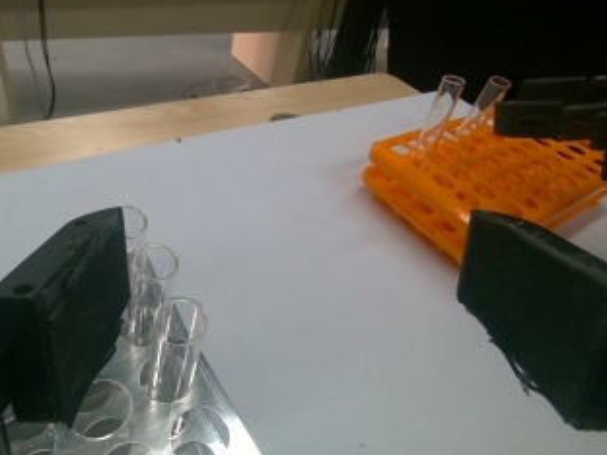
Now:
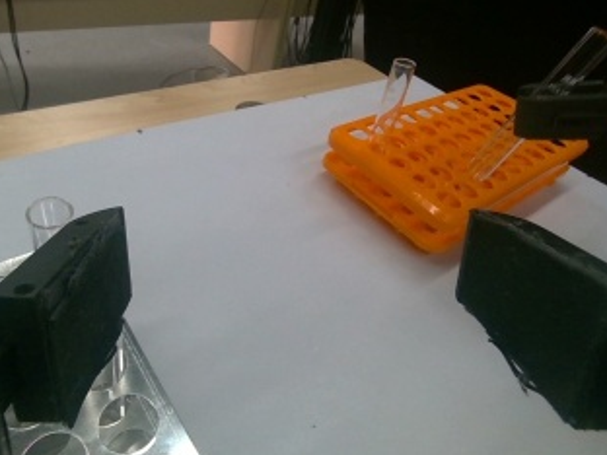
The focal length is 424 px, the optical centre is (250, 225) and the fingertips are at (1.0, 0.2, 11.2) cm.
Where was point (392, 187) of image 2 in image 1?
[434, 204]
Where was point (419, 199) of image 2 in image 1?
[462, 216]
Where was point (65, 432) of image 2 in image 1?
[138, 442]
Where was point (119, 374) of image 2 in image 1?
[188, 387]
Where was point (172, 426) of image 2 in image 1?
[242, 438]
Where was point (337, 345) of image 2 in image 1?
[381, 361]
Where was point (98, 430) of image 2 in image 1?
[170, 442]
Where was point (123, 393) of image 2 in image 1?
[193, 406]
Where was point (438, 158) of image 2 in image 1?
[481, 176]
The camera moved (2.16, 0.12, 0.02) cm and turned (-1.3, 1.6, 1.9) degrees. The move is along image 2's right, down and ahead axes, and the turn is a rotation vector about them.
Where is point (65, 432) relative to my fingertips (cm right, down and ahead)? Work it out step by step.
In image 1: (138, 442)
Lens distortion: small
Without the rotation = (138, 442) rotated by (1.3, -1.6, -1.9) degrees = (134, 435)
Shift in x = 134 − 65 = 69 px
Pixels from centre = 134 − 250 = -116 px
Depth = (focal length × move right − pixels from centre × move ahead) ÷ shift = (424 × 2.16 − (-116) × 0.02) ÷ 69 = (915.84 − (-2.32)) ÷ 69 = 918.16 ÷ 69 = 13.3 cm
Right of the camera = (x − centre x) × depth ÷ focal length = (65 − 250) × 13.3 ÷ 424 = -5.8 cm
Down from the camera = (y − centre y) × depth ÷ focal length = (432 − 225) × 13.3 ÷ 424 = 6.5 cm
Offset = (right, down, depth) − fingertips = (-5.8, 6.5, 13.3) − (1.0, 0.2, 11.2) = (-6.8, 6.3, 2.1) cm
Would the fingertips close on that exact spot? no
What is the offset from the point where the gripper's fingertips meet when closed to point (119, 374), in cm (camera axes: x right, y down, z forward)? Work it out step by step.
In image 1: (188, 387)
Lens distortion: small
Without the rotation = (188, 387) rotated by (1.3, -1.6, -1.9) degrees = (182, 379)
Shift in x = 182 − 119 = 63 px
Pixels from centre = 182 − 250 = -68 px
Depth = (focal length × move right − pixels from centre × move ahead) ÷ shift = (424 × 2.16 − (-68) × 0.02) ÷ 63 = (915.84 − (-1.36)) ÷ 63 = 917.2 ÷ 63 = 14.6 cm
Right of the camera = (x − centre x) × depth ÷ focal length = (119 − 250) × 14.6 ÷ 424 = -4.5 cm
Down from the camera = (y − centre y) × depth ÷ focal length = (374 − 225) × 14.6 ÷ 424 = 5.1 cm
Offset = (right, down, depth) − fingertips = (-4.5, 5.1, 14.6) − (1.0, 0.2, 11.2) = (-5.5, 4.9, 3.4) cm
Would the fingertips close on that exact spot? no
